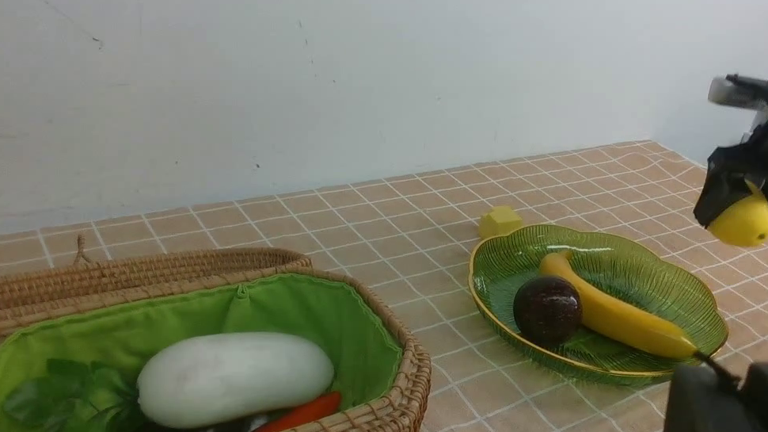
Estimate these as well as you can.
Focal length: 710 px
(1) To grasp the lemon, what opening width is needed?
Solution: Approx. 55 mm.
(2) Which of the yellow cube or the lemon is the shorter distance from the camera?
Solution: The lemon.
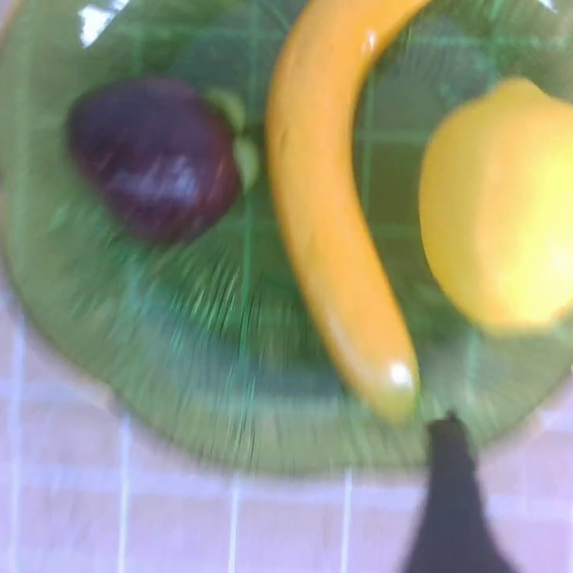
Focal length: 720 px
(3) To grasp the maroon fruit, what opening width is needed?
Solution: Approx. 51 mm.
